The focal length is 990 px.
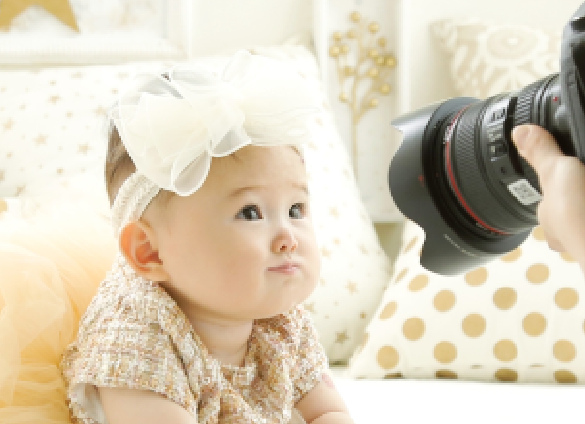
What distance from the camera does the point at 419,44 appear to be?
2.23 meters

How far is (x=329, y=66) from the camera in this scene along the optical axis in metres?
2.20

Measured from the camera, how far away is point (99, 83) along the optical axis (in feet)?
6.43

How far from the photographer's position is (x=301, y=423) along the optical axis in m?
1.14

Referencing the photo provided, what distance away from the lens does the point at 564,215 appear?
658mm

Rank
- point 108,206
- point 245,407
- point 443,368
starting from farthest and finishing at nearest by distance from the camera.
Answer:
point 443,368 > point 108,206 > point 245,407

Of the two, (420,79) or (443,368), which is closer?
(443,368)

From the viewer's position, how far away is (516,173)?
825 mm

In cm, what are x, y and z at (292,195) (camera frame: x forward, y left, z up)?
(107, 0, 2)

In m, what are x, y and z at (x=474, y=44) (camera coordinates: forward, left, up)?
(2.07, -0.39, 0.36)

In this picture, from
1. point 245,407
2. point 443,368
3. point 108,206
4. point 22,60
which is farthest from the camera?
point 22,60

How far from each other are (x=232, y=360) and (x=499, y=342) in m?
0.66

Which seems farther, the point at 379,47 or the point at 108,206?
the point at 379,47

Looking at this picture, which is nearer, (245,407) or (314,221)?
(245,407)

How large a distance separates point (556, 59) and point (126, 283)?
3.99ft

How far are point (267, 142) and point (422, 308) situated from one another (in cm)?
71

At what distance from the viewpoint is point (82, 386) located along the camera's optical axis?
1023 millimetres

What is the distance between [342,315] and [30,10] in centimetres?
98

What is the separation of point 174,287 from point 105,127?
225mm

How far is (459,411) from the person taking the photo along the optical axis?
1.35 m

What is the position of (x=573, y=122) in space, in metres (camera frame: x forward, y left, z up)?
(0.68, -0.20, 0.06)

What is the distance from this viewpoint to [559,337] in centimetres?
160

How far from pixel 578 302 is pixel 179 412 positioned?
2.88 ft
